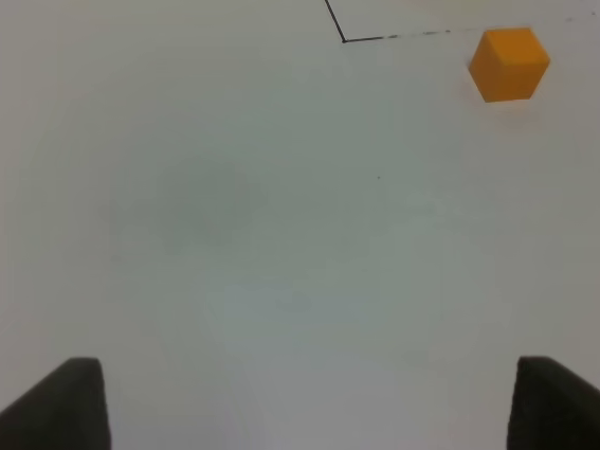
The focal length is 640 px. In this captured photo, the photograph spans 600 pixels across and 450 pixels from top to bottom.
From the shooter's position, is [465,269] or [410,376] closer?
[410,376]

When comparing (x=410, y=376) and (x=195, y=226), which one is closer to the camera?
(x=410, y=376)

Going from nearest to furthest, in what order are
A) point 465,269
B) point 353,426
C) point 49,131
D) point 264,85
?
point 353,426
point 465,269
point 49,131
point 264,85

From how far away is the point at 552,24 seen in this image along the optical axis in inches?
22.45

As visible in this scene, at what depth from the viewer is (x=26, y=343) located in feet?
1.152

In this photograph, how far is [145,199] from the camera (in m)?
0.418

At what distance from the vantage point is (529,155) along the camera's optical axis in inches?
18.57

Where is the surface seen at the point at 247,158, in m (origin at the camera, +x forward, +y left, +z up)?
(0.447, 0.037, 0.047)

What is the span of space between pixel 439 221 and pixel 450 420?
5.31 inches

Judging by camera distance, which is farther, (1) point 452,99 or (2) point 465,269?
(1) point 452,99

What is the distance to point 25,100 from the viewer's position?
1.519ft

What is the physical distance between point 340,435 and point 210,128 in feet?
0.770

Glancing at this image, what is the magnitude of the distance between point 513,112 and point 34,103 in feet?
1.169

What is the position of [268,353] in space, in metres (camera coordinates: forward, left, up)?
(0.359, 0.018, -0.072)

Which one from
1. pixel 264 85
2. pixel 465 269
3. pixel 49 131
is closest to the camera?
pixel 465 269

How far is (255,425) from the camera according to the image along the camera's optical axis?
1.098 feet

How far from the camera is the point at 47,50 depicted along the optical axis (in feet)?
1.628

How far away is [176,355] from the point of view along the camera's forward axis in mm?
354

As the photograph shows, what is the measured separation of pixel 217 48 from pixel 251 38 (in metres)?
0.030

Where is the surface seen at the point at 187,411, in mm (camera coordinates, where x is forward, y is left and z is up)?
(336, 58, -97)

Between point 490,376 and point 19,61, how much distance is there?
39.9cm

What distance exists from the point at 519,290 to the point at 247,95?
239 millimetres

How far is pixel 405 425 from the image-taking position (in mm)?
342
